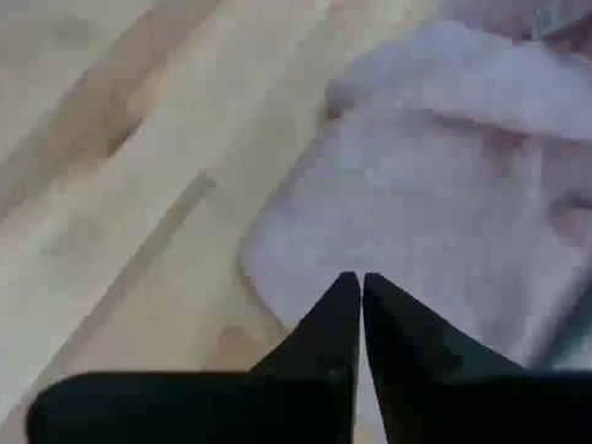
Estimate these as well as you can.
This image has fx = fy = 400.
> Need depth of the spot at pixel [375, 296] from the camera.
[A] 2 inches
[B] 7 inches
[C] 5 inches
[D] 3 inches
D
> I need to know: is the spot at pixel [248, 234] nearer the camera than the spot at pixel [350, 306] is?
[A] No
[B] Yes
A
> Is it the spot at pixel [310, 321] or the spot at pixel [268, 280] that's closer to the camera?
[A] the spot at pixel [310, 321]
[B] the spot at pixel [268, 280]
A
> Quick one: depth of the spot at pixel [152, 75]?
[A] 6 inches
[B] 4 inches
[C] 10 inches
C
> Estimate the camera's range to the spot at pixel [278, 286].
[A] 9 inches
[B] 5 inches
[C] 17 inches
A
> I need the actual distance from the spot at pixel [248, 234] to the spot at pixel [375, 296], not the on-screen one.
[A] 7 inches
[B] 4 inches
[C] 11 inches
A
